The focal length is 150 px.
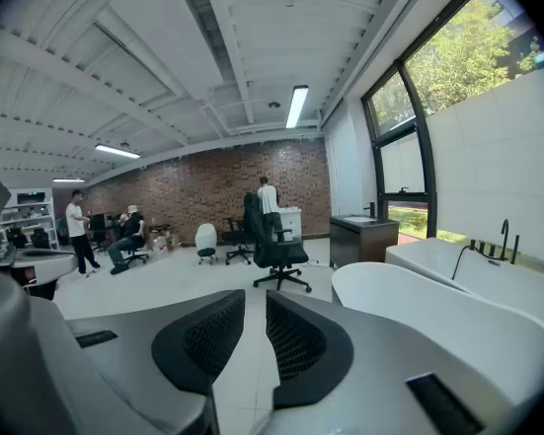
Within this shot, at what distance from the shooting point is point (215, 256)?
5462mm

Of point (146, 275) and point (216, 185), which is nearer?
point (146, 275)

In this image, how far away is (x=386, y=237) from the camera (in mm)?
2476

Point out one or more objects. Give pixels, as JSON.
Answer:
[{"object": "sink", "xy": [360, 220]}]

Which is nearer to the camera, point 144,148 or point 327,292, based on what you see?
point 327,292

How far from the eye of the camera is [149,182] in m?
6.639

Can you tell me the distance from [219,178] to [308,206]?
4470 millimetres

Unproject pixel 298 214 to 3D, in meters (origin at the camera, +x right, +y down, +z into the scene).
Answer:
(1.076, -0.117, 6.077)

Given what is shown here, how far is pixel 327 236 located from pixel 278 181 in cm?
358.2

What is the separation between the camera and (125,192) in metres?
6.579

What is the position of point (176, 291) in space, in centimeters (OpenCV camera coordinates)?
(-229.9, 184.1, 305.4)

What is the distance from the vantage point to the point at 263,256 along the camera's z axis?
2.769 metres

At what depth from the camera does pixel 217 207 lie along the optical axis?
695.2cm

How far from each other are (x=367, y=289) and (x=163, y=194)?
28.930 ft

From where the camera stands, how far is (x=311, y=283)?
11.022 ft

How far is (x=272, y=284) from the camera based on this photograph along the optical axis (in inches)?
136.09

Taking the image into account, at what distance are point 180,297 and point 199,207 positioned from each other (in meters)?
4.918

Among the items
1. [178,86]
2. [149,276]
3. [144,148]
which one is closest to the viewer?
[178,86]
